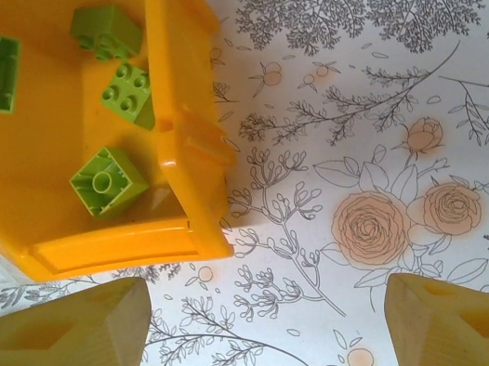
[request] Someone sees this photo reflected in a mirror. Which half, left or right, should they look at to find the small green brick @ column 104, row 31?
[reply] right
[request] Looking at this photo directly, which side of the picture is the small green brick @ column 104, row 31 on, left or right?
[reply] left
